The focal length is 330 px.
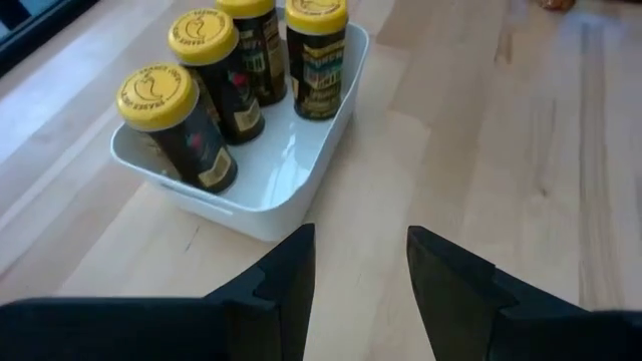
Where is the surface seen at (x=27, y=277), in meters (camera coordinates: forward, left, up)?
(0.257, 0.237, -0.075)

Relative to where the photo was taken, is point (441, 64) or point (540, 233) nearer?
point (540, 233)

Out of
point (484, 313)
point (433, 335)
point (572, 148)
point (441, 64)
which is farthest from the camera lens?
point (441, 64)

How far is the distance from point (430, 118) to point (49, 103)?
1.343 ft

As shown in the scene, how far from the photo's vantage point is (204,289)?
25.1cm

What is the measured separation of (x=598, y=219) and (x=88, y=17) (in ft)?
2.04

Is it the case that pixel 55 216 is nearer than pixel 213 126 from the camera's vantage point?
No

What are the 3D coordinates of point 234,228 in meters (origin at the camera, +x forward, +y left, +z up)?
(0.268, 0.074, -0.037)

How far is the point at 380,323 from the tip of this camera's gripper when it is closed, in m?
0.16

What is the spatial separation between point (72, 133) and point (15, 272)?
141mm

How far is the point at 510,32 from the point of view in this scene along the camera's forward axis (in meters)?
0.40

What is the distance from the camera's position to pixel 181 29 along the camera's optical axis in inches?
9.08

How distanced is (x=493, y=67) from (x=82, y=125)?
45.4 centimetres

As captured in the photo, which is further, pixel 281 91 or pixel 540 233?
pixel 281 91

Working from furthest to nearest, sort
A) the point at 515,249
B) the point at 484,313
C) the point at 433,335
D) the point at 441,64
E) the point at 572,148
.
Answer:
the point at 441,64, the point at 572,148, the point at 515,249, the point at 433,335, the point at 484,313

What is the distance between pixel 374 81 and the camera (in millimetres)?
361

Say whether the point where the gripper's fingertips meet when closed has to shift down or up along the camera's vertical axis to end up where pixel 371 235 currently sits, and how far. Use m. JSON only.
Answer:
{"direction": "down", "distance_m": 0.024}

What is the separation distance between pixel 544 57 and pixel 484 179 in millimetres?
203

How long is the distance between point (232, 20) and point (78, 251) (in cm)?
22.5

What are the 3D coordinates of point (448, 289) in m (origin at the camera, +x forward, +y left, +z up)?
(0.075, -0.029, -0.025)

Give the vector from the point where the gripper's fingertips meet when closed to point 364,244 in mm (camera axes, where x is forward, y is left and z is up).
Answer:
(159, -23, -31)

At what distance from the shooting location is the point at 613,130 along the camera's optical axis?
0.33 m

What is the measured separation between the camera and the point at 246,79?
10.44 inches

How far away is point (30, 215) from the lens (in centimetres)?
28.4

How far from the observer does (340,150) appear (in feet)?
1.03

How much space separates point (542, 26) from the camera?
41.0 cm

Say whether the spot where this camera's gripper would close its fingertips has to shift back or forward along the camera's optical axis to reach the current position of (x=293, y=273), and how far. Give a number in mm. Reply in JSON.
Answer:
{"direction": "back", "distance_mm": 39}
